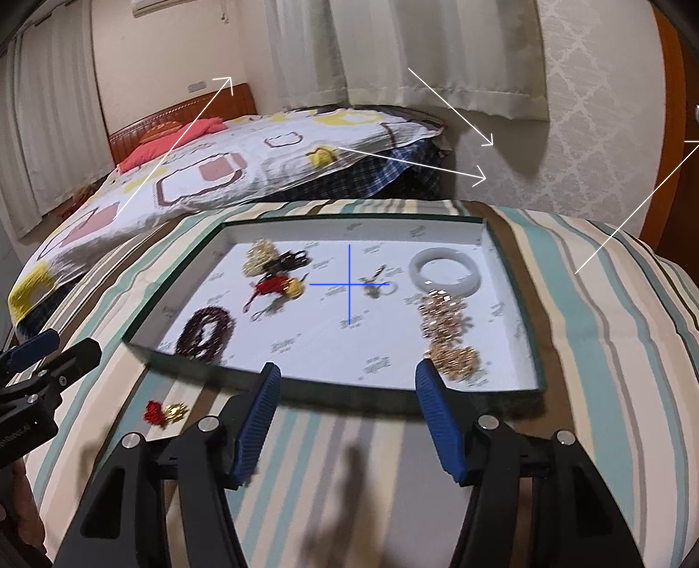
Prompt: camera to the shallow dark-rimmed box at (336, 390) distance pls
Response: 15.2 cm

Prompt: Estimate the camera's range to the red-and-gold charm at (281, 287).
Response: 25.7 cm

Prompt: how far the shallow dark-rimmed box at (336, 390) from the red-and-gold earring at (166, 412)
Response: 14.1 cm

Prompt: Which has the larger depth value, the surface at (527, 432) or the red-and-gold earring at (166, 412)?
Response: the red-and-gold earring at (166, 412)

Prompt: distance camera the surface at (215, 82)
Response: 190.4 cm

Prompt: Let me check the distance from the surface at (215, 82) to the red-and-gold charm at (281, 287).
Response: 275.8 cm

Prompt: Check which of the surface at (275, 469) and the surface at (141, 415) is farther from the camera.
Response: the surface at (141, 415)

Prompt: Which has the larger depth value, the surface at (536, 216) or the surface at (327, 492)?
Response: the surface at (536, 216)

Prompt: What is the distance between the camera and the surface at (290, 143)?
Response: 75.0 cm

